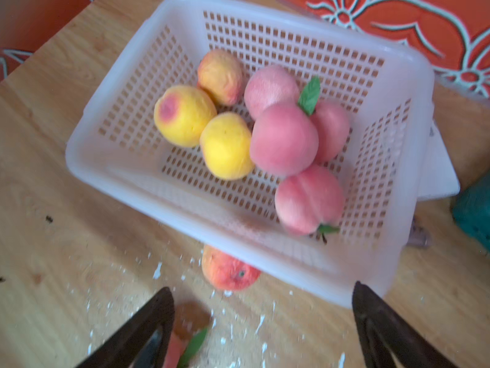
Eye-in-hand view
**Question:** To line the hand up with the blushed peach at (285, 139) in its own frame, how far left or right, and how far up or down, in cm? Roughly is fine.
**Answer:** right 2 centimetres and up 3 centimetres

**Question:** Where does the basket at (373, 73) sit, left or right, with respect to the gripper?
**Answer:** right

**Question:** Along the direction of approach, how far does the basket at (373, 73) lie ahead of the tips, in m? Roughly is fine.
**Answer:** approximately 0.23 metres

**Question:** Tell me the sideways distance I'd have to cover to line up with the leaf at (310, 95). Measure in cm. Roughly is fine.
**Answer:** right 4 centimetres

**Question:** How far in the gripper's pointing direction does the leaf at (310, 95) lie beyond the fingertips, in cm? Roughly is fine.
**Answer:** approximately 16 centimetres

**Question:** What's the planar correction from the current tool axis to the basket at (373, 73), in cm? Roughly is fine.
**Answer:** right 14 centimetres and up 8 centimetres

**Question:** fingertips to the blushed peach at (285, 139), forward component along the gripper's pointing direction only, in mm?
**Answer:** approximately 133 millimetres

